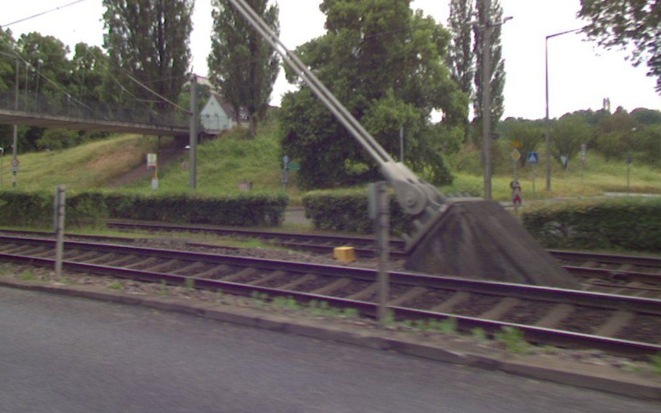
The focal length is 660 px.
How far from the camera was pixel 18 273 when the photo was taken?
11.8 meters

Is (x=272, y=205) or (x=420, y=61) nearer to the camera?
(x=272, y=205)

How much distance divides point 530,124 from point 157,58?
4235 cm

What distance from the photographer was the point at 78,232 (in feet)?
55.6

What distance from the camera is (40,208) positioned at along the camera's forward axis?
17.8 meters

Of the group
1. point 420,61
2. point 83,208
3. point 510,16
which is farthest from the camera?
point 420,61

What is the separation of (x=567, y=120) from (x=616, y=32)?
50034mm

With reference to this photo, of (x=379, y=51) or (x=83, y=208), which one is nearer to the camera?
(x=83, y=208)

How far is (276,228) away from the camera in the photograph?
20.8 metres

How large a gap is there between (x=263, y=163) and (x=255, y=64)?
9475 millimetres

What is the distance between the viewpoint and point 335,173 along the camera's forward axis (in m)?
42.2

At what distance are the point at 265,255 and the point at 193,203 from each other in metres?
10.9

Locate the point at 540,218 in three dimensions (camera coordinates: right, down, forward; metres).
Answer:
(4.51, 0.23, 14.67)

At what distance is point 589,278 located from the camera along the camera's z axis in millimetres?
11202

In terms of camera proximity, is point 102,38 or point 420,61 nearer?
point 420,61

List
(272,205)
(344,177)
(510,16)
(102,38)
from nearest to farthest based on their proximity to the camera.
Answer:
1. (272,205)
2. (510,16)
3. (344,177)
4. (102,38)

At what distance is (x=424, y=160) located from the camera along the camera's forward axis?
147 feet

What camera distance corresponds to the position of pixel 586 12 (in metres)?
29.3

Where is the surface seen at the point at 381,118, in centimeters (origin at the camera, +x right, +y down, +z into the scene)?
(289, -490, 3783)

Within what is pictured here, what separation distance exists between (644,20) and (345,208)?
53.8 ft

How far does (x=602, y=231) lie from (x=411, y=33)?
28738mm

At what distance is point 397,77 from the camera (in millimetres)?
43177

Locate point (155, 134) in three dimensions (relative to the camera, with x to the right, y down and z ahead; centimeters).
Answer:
(-1440, -574, 5309)
